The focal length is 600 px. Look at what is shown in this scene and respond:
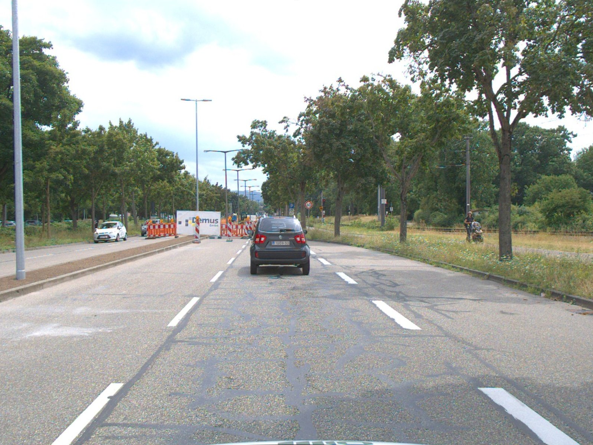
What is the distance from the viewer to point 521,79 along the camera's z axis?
16.0 metres

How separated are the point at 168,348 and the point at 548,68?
38.1 feet

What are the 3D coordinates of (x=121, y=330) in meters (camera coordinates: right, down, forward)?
(-2.40, 1.40, 8.18)

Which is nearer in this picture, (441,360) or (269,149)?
(441,360)

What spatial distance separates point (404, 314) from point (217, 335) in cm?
340

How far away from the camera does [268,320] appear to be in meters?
9.16

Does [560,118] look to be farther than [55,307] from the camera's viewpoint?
Yes

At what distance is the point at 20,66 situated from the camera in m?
13.3

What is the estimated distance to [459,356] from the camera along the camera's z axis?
271 inches

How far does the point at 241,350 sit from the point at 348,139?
3220 centimetres

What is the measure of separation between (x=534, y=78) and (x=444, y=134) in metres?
13.3

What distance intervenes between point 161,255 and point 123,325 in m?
16.9

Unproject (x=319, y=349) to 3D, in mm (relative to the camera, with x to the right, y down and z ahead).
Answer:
(270, 1425, 7091)

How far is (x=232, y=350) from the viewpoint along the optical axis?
7.08 metres

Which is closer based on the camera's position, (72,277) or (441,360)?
(441,360)

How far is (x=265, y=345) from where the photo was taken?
24.1ft

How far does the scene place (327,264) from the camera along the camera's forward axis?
20.3 m

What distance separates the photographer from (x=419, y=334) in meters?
8.11

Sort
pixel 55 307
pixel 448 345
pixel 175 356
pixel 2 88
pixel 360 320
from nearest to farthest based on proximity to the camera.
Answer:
pixel 175 356, pixel 448 345, pixel 360 320, pixel 55 307, pixel 2 88

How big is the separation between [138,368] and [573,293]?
8.88 meters

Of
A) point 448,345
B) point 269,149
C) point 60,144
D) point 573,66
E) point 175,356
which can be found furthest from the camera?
point 269,149

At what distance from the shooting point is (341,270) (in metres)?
17.9

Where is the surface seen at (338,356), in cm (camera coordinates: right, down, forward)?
(47, 143, 671)
